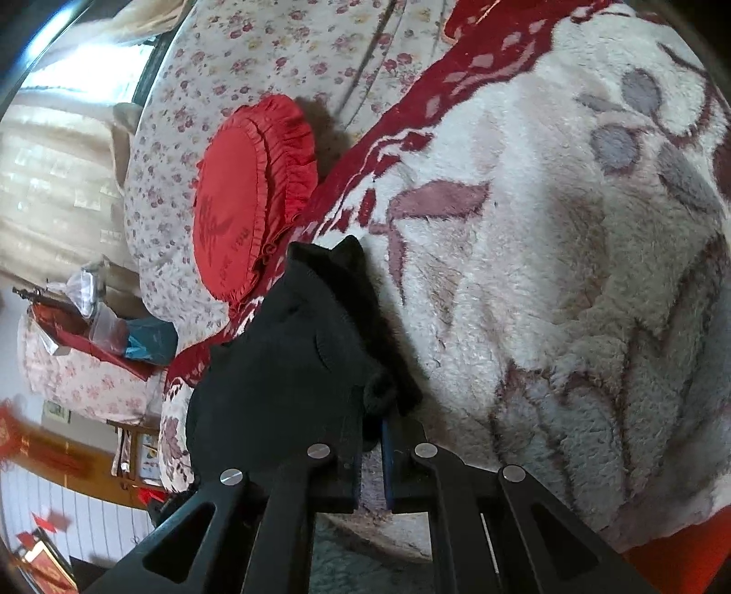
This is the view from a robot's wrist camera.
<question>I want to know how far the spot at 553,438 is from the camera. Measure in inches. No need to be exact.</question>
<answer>3 in</answer>
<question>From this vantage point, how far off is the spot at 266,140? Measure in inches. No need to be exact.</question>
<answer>14 in</answer>
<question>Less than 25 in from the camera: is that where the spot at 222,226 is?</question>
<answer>Yes</answer>
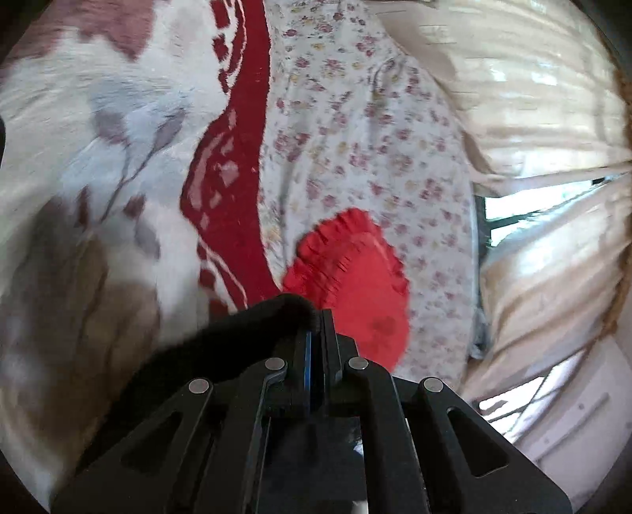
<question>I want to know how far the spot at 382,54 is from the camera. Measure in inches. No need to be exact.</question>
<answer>16 in</answer>
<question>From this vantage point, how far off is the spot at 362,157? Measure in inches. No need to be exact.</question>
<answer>20 in</answer>
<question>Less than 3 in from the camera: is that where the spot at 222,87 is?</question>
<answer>No</answer>
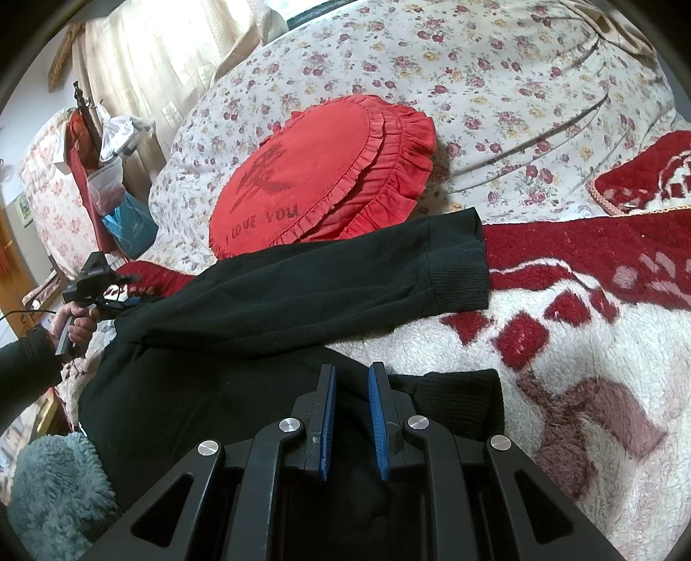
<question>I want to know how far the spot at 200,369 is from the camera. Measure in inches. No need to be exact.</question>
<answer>6 in</answer>
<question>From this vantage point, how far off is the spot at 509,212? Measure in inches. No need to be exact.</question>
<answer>13 in</answer>
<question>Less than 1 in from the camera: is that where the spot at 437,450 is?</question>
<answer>No</answer>
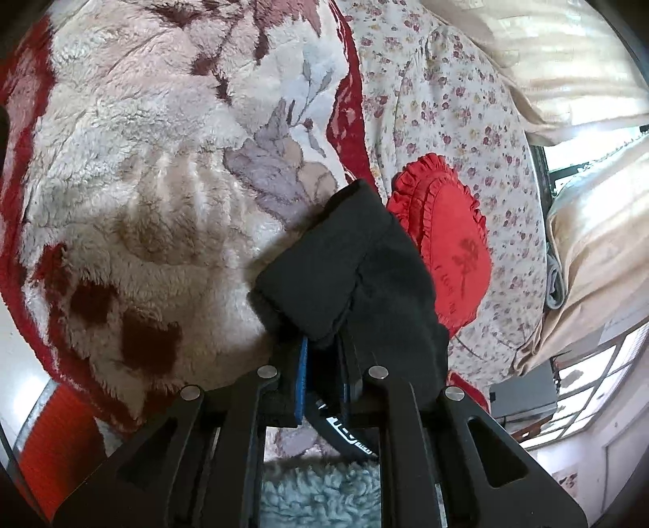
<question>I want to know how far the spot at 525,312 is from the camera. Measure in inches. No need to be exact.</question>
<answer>31 in</answer>
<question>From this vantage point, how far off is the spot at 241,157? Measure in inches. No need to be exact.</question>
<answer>6 in</answer>
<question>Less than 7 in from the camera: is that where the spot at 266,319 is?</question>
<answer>Yes</answer>
